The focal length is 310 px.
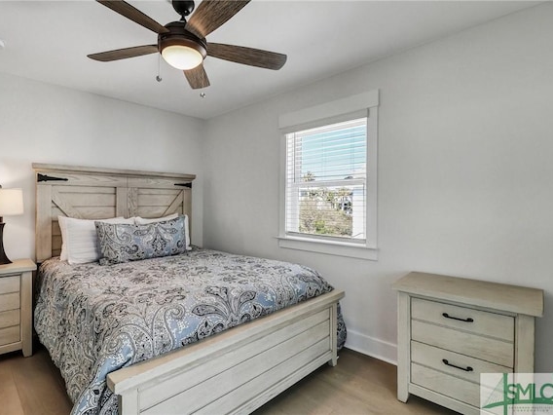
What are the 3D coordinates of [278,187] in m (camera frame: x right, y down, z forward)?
(0.02, -0.22, 3.36)

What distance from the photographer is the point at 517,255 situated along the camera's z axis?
6.56 ft

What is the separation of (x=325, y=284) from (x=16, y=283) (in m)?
2.59

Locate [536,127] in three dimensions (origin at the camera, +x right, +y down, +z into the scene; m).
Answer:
(1.61, -0.50, 1.94)

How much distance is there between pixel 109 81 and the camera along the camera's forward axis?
9.76ft

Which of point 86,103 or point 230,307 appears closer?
point 230,307

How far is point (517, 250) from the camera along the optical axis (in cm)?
200

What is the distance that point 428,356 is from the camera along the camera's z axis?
1945 millimetres

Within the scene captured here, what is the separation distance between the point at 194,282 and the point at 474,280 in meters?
1.91

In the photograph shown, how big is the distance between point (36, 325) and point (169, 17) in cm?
274

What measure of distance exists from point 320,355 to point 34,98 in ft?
11.6

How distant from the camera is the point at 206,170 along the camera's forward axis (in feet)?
14.1

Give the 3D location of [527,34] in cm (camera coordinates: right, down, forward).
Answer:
(158, -109, 196)

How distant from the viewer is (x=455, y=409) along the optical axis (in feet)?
6.04

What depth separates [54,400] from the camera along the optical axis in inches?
77.5

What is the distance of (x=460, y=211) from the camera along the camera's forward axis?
2211 millimetres

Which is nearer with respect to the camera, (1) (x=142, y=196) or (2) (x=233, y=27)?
(2) (x=233, y=27)

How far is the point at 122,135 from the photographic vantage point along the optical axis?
3.54 metres

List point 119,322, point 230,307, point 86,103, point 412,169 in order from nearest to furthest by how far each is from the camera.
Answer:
point 119,322 < point 230,307 < point 412,169 < point 86,103

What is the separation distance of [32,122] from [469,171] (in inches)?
152

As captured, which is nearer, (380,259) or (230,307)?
(230,307)

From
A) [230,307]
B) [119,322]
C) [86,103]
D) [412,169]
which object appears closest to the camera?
[119,322]

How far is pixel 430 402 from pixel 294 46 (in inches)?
106
